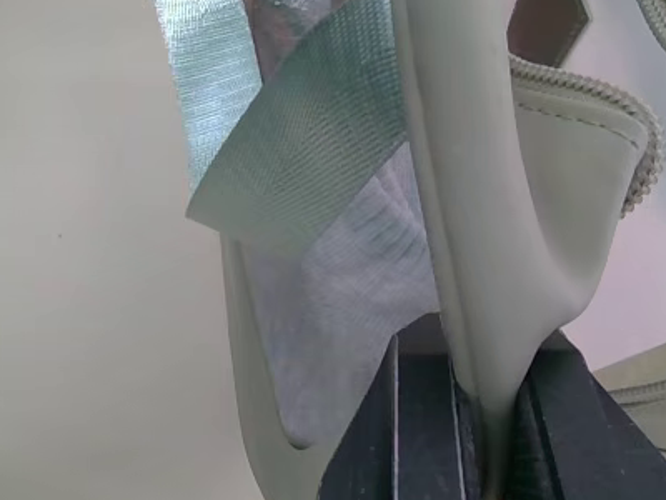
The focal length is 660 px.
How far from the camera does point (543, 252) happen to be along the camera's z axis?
74 mm

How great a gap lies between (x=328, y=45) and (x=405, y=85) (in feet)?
0.09

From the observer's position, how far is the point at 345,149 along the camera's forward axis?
0.10 meters

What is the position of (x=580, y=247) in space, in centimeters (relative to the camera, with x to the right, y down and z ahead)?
(3.2, 0.0, 8.2)

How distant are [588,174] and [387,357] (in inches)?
1.39

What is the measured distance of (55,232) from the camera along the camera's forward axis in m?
0.21

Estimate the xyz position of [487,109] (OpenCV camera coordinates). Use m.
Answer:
(0.016, -0.015, 0.069)

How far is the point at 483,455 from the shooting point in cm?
6.9

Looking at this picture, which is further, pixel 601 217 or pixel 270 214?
pixel 270 214

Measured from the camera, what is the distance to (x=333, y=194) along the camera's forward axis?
113 millimetres

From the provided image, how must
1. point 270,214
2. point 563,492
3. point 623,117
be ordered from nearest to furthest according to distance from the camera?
point 563,492
point 623,117
point 270,214

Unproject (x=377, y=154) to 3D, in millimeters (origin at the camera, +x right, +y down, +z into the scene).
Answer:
(7, -15, 102)

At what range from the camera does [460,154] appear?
6.9 centimetres

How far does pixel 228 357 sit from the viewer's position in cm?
20.1

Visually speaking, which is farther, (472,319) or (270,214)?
(270,214)

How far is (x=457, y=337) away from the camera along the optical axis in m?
0.07

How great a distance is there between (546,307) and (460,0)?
0.111 ft

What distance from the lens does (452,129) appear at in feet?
0.23

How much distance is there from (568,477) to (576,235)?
35 mm

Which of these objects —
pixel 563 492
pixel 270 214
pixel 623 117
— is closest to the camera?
pixel 563 492

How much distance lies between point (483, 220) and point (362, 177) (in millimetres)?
41

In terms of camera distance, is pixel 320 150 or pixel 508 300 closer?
pixel 508 300

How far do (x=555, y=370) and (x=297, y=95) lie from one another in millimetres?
58
